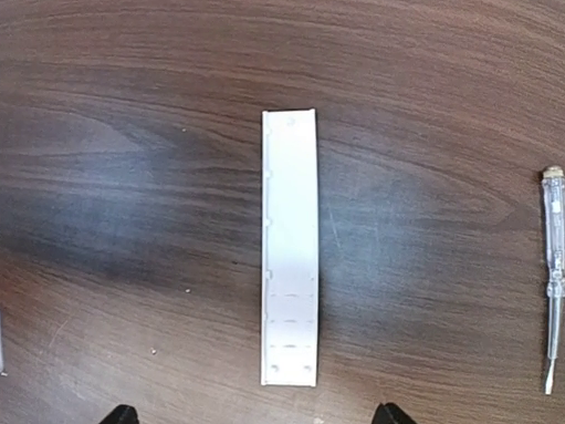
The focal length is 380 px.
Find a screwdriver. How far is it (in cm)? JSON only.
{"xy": [555, 182], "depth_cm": 16.3}
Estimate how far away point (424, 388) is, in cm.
17.6
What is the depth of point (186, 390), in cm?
19.9
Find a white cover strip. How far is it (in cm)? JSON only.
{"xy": [290, 198], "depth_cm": 19.8}
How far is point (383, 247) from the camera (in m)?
0.189
